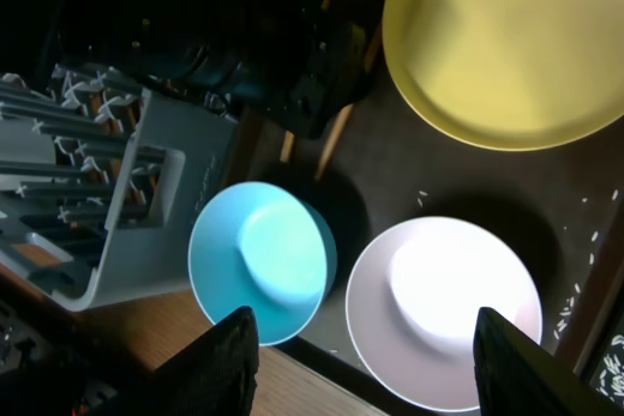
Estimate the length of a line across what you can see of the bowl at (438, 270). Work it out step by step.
Physical span ≈ 12.2 cm
Edges: (374, 376), (503, 243)
Span in the image = √((503 - 374)² + (376 - 243)²) = 185 px
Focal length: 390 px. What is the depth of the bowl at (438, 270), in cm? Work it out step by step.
Distance = focal length × physical span / span in the image = 390 × 12.2 / 185 = 25.7 cm
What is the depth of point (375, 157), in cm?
30.1
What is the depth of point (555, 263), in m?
0.258
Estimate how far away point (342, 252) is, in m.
0.309
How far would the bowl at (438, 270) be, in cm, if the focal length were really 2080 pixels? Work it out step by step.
Distance = focal length × physical span / span in the image = 2080 × 12.2 / 185 = 137.2 cm
